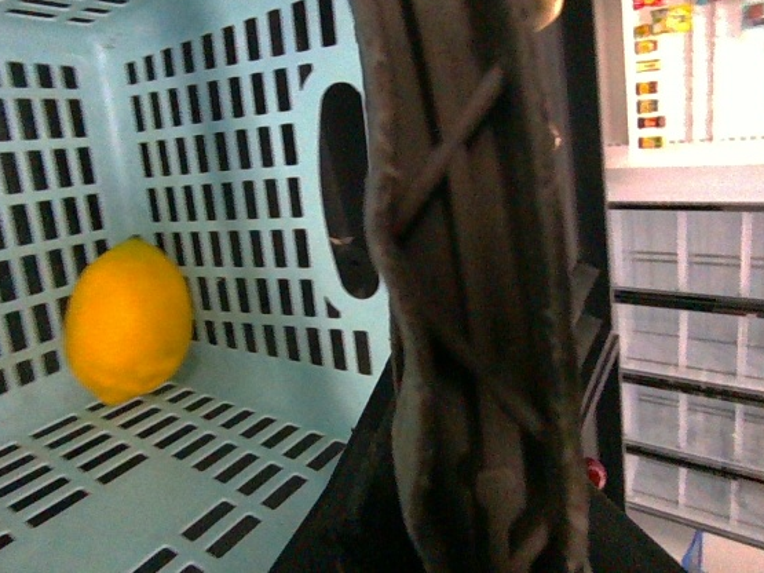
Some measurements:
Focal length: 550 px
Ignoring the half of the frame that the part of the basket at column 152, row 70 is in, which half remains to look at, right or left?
right
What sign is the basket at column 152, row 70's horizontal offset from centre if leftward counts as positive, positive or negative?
positive
